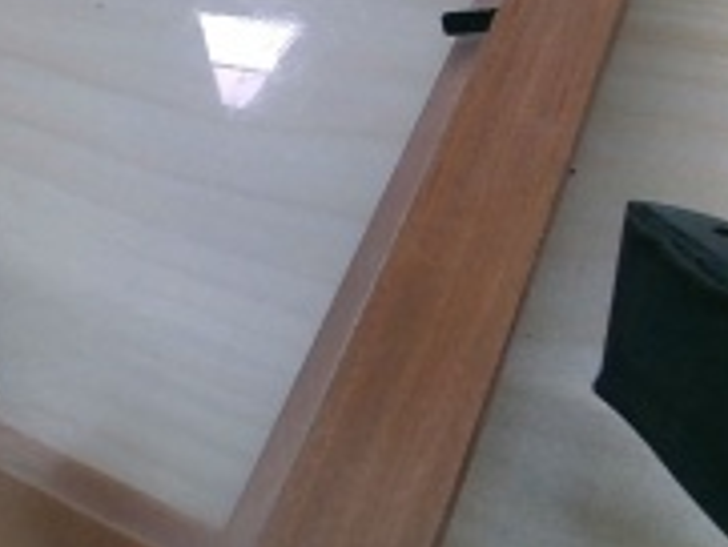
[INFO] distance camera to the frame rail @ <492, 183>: 10.8 centimetres
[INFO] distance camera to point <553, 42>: 12.3 centimetres
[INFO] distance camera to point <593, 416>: 14.5 centimetres
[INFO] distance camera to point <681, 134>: 16.0 centimetres
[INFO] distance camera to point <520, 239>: 10.4 centimetres
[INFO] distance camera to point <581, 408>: 14.5 centimetres
